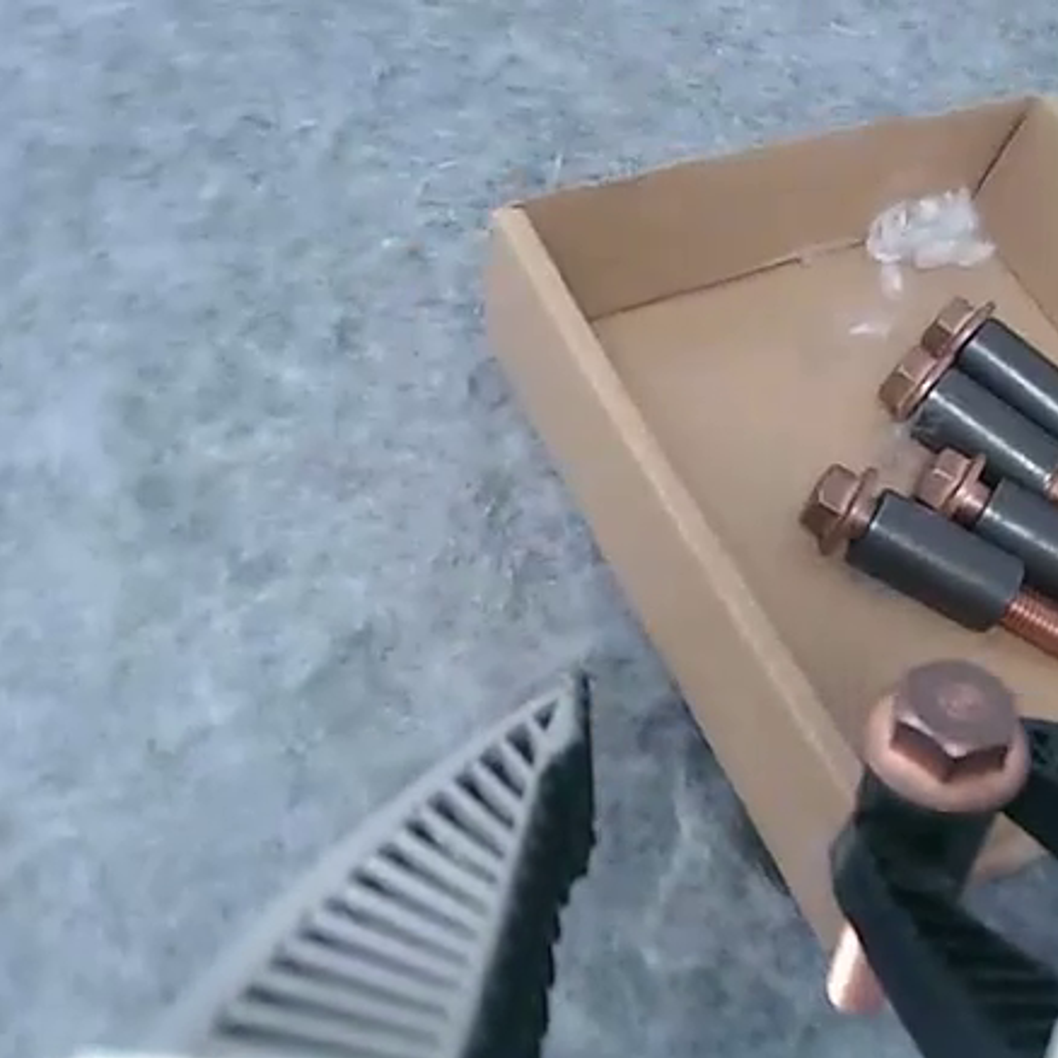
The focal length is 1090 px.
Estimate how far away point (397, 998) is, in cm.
8.6
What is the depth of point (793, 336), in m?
0.25
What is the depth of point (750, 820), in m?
0.20
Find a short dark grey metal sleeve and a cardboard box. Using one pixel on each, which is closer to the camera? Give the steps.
Short dark grey metal sleeve: pixel (911, 549), depth ≈ 21.6 cm
Cardboard box: pixel (696, 327), depth ≈ 24.4 cm
Compare the depths: 21.6 < 24.4
Closer to the camera: short dark grey metal sleeve
